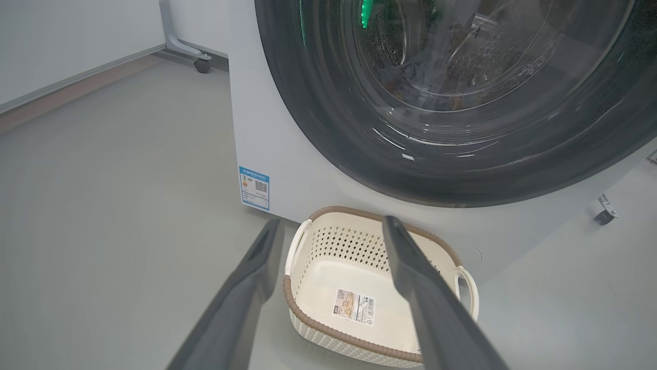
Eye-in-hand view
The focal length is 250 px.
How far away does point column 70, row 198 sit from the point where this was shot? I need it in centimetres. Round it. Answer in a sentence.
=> Its depth is about 44 cm.
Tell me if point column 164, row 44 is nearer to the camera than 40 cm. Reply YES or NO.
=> NO
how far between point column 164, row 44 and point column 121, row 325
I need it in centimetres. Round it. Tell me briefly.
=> Close to 85 cm.
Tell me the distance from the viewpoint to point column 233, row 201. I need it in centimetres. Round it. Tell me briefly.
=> Approximately 51 cm.
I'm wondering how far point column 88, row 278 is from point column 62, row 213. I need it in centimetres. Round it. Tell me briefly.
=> Estimated: 15 cm.
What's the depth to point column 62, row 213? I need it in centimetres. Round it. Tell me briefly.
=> Looks like 42 cm.
